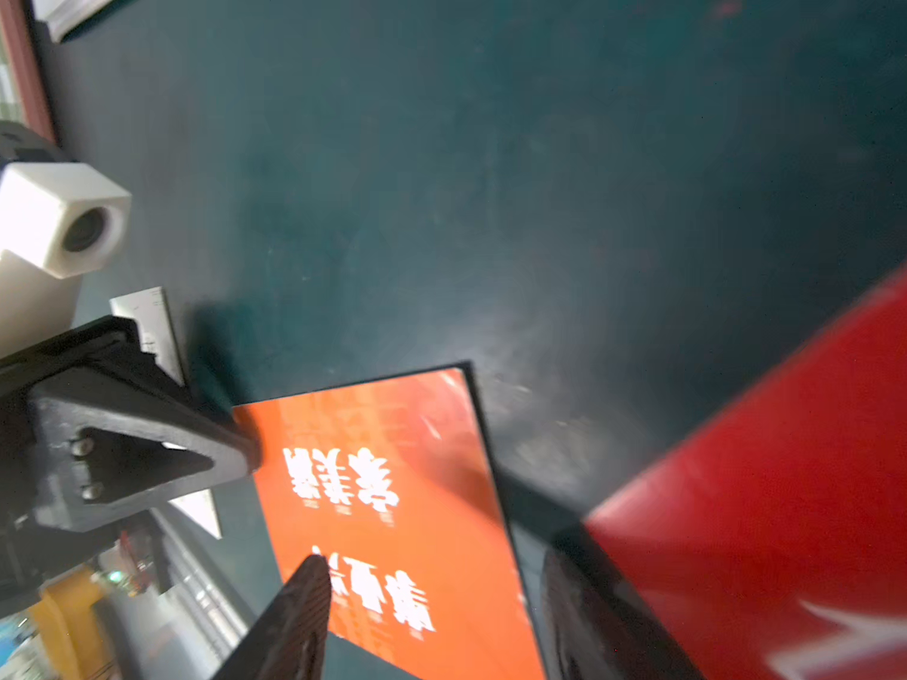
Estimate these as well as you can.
tip-to-red card at (x=836, y=496) offset: right: 64 mm, up: 41 mm, back: 15 mm
